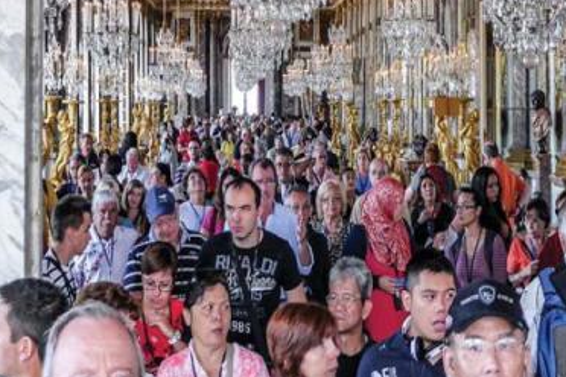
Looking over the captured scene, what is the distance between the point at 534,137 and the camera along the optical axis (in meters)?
13.8

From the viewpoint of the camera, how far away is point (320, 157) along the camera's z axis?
13.7 meters

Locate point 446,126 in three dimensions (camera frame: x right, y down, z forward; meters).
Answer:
(2.43, -0.91, 16.92)

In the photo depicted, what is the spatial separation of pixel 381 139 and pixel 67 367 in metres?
22.6

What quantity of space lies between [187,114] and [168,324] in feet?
153

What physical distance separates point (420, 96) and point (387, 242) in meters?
16.1

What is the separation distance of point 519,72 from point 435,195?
6361 millimetres

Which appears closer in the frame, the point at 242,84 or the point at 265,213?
the point at 265,213

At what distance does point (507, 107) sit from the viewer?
16460 mm

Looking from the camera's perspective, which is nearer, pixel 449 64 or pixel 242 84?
pixel 449 64

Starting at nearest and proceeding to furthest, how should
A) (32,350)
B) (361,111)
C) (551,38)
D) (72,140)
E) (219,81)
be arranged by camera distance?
(32,350)
(551,38)
(72,140)
(361,111)
(219,81)

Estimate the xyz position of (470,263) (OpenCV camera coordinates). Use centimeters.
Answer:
(123, 49, 749)

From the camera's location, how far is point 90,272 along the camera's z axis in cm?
707

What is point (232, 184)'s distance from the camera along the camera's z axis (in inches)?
238

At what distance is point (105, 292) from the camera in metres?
4.53

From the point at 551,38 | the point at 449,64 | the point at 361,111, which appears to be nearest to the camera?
the point at 551,38

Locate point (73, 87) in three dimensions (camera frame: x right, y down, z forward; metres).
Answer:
(-3.19, -1.54, 17.38)

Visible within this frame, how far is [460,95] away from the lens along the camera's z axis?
58.0 ft

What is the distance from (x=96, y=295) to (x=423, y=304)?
1288 mm

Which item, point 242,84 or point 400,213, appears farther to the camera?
point 242,84

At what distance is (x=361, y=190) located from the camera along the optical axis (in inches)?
535

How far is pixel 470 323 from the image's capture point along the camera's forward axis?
10.1ft

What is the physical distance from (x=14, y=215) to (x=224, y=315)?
1419 millimetres
